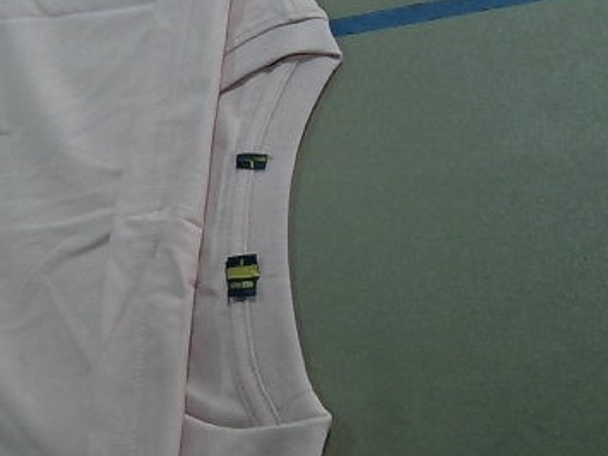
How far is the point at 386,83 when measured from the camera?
0.32 meters

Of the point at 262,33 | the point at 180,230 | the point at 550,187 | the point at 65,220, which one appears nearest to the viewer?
the point at 550,187

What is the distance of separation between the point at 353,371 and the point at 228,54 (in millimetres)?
156

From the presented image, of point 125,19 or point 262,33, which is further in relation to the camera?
point 125,19

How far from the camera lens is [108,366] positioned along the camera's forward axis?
28.2 cm

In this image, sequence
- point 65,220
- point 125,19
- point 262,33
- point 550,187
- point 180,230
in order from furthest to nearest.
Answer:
point 125,19
point 262,33
point 65,220
point 180,230
point 550,187

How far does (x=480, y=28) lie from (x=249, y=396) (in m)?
0.17

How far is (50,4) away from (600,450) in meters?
0.32

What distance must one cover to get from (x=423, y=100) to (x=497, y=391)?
119 millimetres

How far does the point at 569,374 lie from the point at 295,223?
0.11 meters

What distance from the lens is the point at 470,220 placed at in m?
0.28

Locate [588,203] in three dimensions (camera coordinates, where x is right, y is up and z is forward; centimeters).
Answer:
(9.7, 0.8, 27.5)

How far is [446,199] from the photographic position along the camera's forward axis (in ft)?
0.95

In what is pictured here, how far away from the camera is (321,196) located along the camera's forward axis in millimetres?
302

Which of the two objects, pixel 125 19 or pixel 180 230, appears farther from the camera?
pixel 125 19

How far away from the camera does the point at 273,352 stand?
27.4 cm

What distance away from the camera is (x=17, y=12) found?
0.39 m

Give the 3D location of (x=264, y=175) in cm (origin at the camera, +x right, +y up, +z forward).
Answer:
(-1.6, 2.0, 31.2)

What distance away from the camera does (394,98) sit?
31.6 centimetres

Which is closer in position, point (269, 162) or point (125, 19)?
point (269, 162)

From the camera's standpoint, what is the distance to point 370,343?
0.27m

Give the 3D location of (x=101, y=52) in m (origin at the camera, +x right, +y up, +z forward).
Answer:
(-0.093, 0.081, 0.366)

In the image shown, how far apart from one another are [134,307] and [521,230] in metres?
0.14
